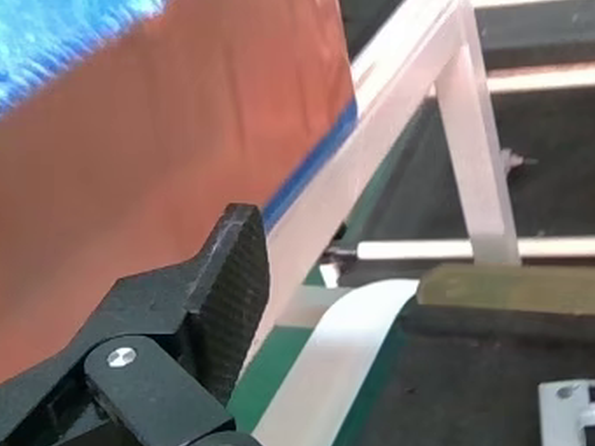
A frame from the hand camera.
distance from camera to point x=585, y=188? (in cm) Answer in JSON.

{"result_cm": 121.8}

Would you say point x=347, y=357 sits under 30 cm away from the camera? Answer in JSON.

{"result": false}

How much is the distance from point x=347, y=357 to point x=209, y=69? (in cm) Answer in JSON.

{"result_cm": 35.7}

